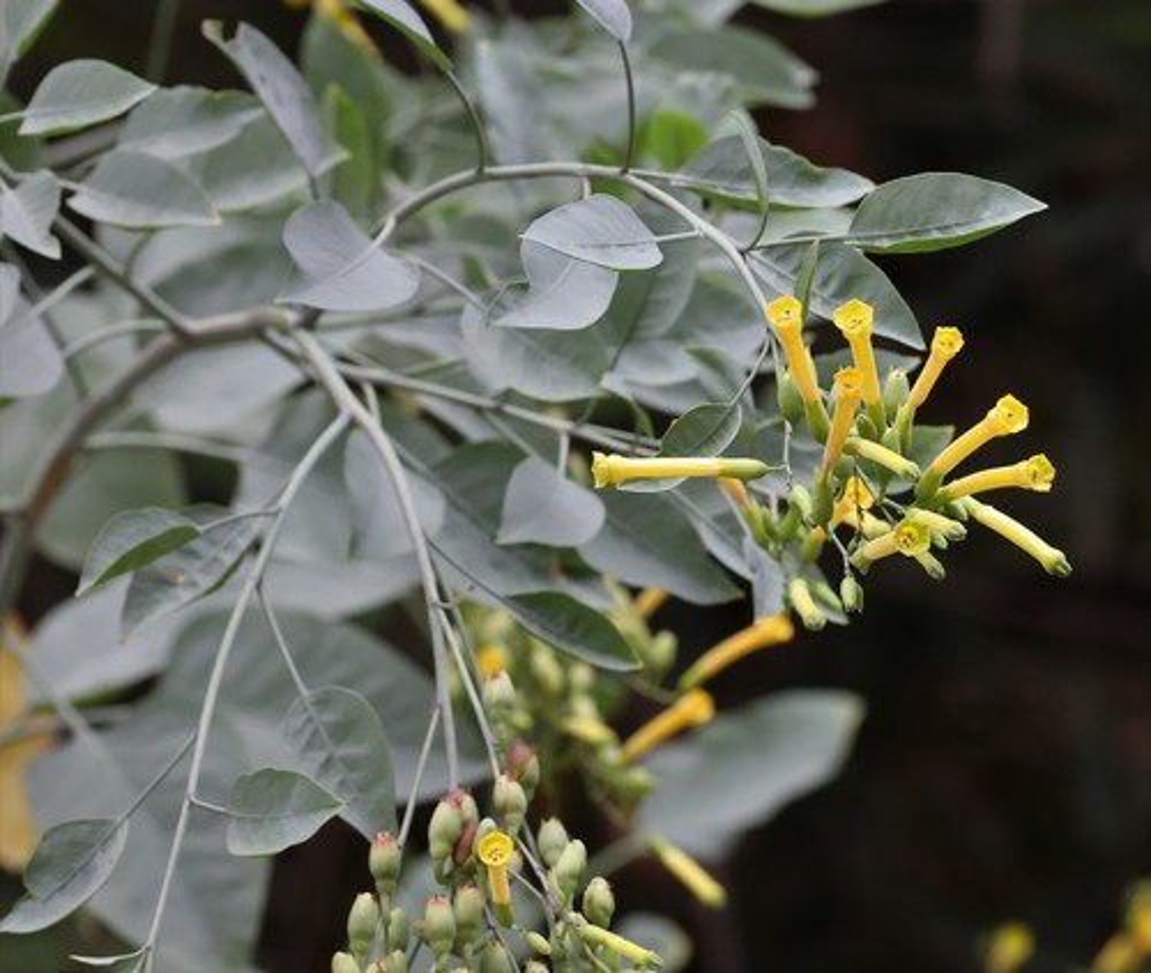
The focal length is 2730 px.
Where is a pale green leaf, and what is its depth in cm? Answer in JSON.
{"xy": [935, 212], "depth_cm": 58.8}
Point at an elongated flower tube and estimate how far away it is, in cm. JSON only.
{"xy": [671, 468], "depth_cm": 57.7}
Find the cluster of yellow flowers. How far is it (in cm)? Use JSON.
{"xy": [864, 465], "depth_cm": 58.7}
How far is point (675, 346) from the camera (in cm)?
67.5
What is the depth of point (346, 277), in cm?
61.9
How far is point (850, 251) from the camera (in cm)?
59.3
